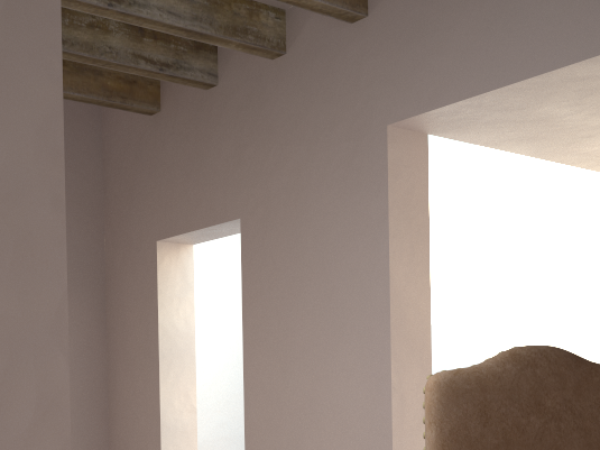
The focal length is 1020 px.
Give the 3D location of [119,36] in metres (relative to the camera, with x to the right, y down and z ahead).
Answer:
(-0.83, -0.84, 4.90)

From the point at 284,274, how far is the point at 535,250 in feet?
10.1

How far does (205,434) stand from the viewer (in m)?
8.86

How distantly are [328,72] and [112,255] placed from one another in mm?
1977

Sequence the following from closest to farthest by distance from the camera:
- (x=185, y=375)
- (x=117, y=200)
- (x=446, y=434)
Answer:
(x=446, y=434)
(x=185, y=375)
(x=117, y=200)

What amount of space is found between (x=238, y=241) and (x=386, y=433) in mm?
5491

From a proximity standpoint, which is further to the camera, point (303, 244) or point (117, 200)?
point (117, 200)

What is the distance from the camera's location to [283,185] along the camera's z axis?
15.6 feet

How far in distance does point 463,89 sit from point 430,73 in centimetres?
20

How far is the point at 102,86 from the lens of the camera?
5.43 m

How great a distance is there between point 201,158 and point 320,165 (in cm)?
94

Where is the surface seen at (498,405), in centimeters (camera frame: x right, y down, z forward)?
(42, 38, 213)

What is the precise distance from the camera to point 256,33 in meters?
4.72

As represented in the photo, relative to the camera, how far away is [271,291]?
4.73 m

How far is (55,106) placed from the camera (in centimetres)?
84

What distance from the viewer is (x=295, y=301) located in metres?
4.59

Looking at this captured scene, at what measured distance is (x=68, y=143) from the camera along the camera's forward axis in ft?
19.6

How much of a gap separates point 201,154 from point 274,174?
2.06 feet

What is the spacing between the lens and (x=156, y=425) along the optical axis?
17.8ft

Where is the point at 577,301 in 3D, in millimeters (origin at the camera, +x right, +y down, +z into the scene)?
(1867, 515, 6914)

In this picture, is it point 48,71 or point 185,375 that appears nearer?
point 48,71

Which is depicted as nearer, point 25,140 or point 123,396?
point 25,140

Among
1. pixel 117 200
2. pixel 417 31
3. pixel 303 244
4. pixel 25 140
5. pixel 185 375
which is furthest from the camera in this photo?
pixel 117 200
